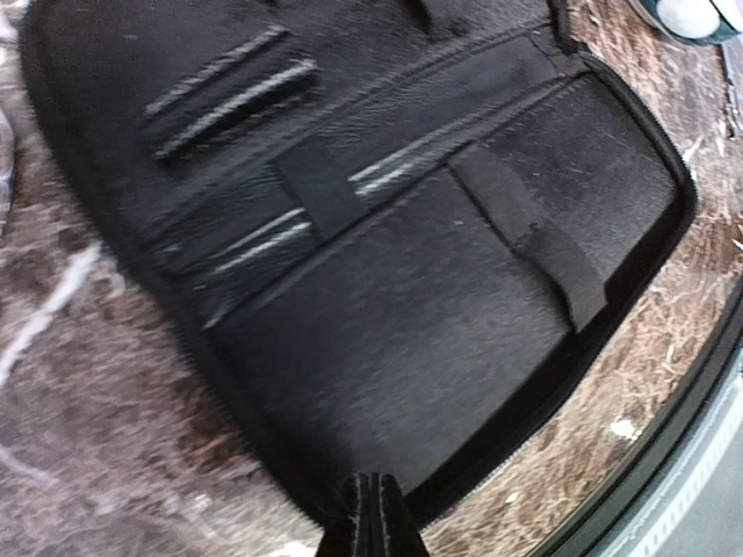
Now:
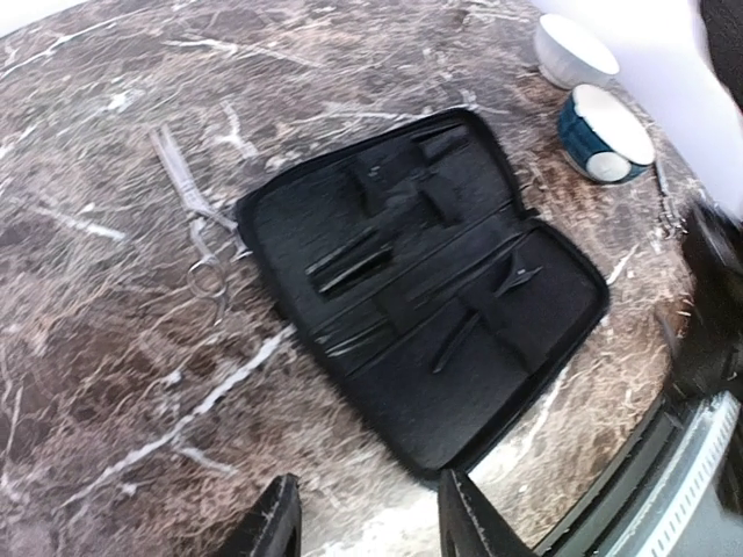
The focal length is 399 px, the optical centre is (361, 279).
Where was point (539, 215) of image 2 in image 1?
[592, 54]
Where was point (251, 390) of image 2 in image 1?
[54, 351]
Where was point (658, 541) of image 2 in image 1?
[655, 536]
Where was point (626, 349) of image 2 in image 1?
[678, 285]
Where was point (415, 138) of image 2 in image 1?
out of view
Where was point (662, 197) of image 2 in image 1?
[727, 85]
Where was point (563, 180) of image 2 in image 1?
[620, 19]
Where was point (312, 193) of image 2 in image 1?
out of view
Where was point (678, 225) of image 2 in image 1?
[740, 126]
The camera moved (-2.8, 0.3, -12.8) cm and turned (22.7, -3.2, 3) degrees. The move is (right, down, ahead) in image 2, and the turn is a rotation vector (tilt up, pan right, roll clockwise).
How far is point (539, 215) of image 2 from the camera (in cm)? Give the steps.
Match in image 1: (592, 54)
Lens distortion: too large to triangulate
Depth: about 32.6 cm
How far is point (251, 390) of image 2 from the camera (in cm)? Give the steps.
Match in image 1: (54, 351)
Lens distortion: too large to triangulate
Depth: about 21.6 cm
